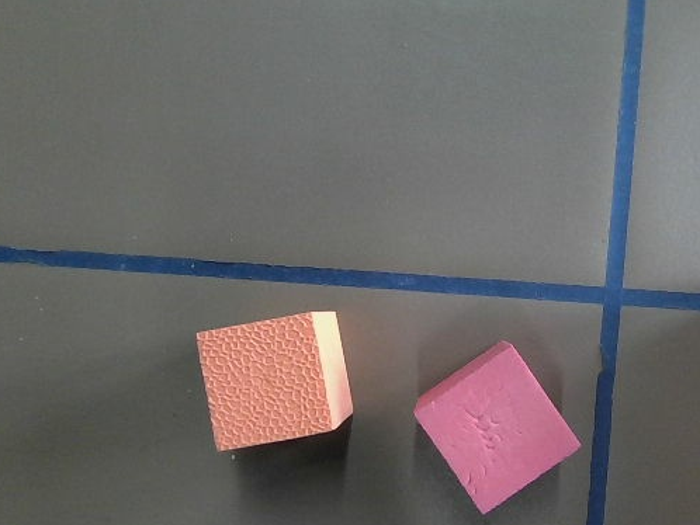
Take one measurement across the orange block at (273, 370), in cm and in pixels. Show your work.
Actual span ≈ 6.0 cm
Edge pixels: (265, 320), (286, 439)
Span in pixels = sqrt((286 - 265)^2 + (439 - 320)^2) = 121 px
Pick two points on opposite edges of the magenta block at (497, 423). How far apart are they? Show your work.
Actual span ≈ 5.9 cm
Edge pixels: (446, 459), (545, 392)
Span in pixels = sqrt((545 - 446)^2 + (459 - 392)^2) = 120 px
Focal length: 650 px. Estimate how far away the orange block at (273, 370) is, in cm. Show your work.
Distance from the camera = focal length * actual span / span in pixels = 650 * 6.0 / 121 = 32.2 cm
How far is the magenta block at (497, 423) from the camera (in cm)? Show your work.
Distance from the camera = focal length * actual span / span in pixels = 650 * 5.9 / 120 = 32.0 cm
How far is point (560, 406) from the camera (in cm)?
37.7
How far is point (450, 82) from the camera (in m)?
0.375
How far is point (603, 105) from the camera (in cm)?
37.3
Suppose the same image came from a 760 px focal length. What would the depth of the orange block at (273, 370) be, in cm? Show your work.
Distance from the camera = focal length * actual span / span in pixels = 760 * 6.0 / 121 = 37.7 cm
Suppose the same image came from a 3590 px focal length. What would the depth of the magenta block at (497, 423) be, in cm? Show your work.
Distance from the camera = focal length * actual span / span in pixels = 3590 * 5.9 / 120 = 176.5 cm
